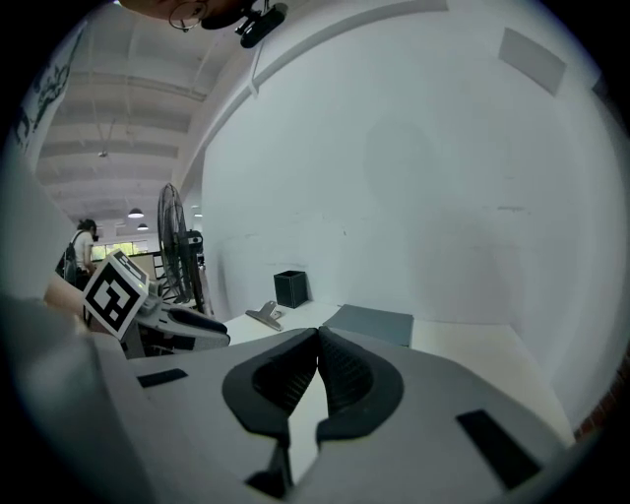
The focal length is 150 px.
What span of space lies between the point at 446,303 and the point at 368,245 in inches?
10.98

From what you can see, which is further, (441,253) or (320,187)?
(320,187)

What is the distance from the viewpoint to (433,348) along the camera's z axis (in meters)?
0.249

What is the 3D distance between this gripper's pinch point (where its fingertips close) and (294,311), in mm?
436

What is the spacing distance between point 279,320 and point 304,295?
6.10 inches

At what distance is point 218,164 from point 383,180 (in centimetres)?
138.1

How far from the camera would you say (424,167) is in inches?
12.57

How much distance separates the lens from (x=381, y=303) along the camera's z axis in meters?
0.423

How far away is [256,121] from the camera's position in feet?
2.375

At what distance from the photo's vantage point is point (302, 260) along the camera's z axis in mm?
586

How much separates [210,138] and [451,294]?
2.222 metres

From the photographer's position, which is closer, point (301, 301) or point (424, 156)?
point (424, 156)

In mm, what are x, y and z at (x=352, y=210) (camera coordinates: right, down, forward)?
(114, -126, 451)

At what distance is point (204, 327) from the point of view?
0.191 meters

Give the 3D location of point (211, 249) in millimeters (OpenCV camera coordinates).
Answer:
(-983, -7, 1216)

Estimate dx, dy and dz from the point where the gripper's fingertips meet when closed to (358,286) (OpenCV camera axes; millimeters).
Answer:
(143, 65, 355)

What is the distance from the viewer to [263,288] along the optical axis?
76.3 centimetres

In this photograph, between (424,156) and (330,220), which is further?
(330,220)

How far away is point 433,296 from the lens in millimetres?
336

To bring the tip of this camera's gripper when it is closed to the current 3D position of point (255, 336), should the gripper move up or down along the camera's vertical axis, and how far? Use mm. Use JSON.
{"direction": "down", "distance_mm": 189}

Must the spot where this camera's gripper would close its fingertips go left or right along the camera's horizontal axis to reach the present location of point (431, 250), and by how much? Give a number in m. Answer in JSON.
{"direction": "right", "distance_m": 0.309}

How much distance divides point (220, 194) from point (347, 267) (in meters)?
1.130

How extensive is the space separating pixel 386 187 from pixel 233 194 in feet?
3.044

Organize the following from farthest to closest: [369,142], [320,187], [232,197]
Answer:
[232,197] > [320,187] > [369,142]

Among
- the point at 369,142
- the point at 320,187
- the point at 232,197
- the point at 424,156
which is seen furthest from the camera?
the point at 232,197

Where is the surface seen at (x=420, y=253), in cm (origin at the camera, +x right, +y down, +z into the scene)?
(27.9, 0.9, 35.1)

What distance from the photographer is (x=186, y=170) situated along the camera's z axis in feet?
5.824
